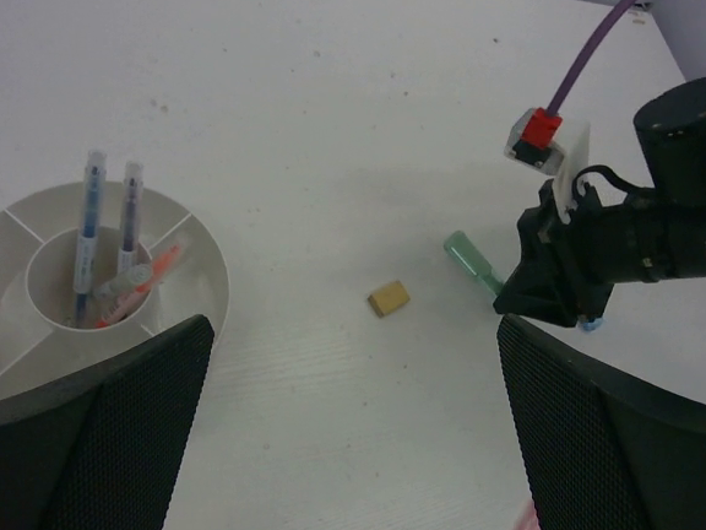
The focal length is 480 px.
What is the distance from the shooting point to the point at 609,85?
679mm

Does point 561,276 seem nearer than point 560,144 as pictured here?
No

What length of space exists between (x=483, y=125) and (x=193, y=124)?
1.078 feet

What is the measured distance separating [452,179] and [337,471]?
0.32 metres

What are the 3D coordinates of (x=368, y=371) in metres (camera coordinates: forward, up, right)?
(0.412, -0.091, 0.014)

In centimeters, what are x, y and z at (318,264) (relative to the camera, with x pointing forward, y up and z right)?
(43.5, 0.1, -3.1)

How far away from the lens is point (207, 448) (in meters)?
0.35

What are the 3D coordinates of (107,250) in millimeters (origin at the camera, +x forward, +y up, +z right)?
(277, 8, -139)

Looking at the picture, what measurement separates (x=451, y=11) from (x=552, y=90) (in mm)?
171

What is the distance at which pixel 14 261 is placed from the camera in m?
0.29

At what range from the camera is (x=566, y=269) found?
0.34 metres

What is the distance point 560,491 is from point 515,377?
0.03 meters

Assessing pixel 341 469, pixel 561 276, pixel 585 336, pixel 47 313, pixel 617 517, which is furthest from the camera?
pixel 585 336

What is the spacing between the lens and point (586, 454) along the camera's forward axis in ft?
0.30

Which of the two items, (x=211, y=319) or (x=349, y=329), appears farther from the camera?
(x=349, y=329)

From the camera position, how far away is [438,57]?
1.923 ft

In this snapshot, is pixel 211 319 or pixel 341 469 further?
pixel 341 469

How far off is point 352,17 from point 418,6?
0.341 ft

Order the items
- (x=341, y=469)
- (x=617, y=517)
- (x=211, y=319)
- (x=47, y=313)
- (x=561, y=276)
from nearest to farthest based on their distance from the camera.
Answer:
1. (x=617, y=517)
2. (x=47, y=313)
3. (x=211, y=319)
4. (x=561, y=276)
5. (x=341, y=469)

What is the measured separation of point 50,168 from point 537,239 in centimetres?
38.6

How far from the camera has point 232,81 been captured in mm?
480

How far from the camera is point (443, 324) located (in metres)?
0.45

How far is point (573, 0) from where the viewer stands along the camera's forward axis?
0.73 metres
